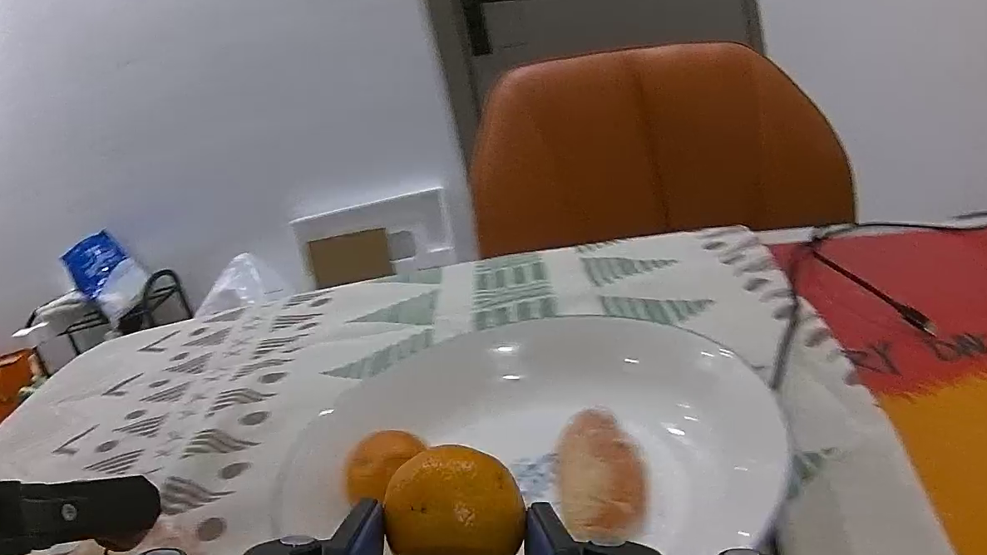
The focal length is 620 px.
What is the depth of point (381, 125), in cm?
161.9
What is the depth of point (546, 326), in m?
0.320
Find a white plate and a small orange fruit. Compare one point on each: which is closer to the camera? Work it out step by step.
White plate: pixel (502, 391), depth: about 31.3 cm
Small orange fruit: pixel (367, 470), depth: about 24.6 cm
Comparison: 24.6 < 31.3
Answer: small orange fruit
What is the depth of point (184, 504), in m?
0.308
